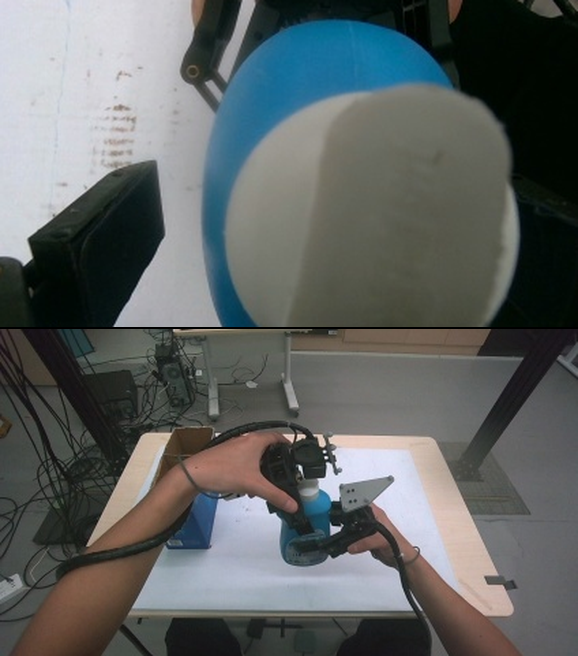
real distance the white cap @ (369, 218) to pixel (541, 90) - 42.6 cm
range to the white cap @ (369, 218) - 6.1 cm
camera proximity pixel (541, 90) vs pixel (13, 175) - pixel (13, 175)
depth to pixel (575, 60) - 37.4 cm
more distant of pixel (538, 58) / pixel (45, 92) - pixel (538, 58)
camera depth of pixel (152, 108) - 33.8 cm
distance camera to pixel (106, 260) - 7.1 cm
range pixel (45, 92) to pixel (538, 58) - 53.2 cm
